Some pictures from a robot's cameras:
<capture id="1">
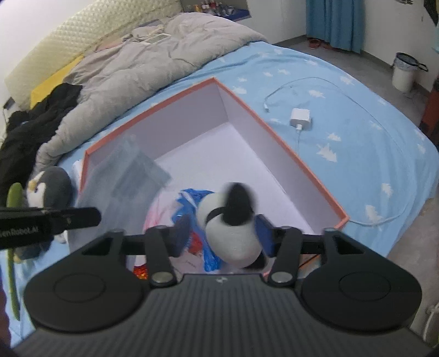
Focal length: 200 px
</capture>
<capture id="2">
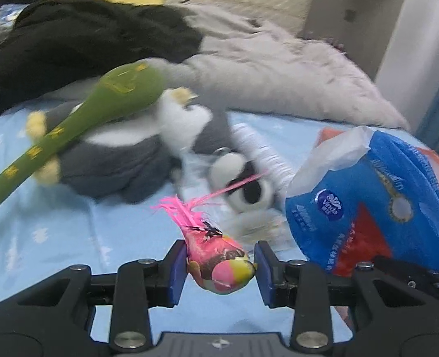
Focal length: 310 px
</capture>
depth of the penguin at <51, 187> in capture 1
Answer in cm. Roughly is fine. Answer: 37 cm
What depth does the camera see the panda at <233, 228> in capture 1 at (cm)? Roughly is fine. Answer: 14 cm
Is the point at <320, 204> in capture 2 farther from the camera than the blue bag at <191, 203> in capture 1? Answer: No
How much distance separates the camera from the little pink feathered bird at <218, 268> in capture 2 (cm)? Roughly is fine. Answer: 14 cm
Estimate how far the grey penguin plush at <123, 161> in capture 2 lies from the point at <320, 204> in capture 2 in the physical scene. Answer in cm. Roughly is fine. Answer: 28 cm
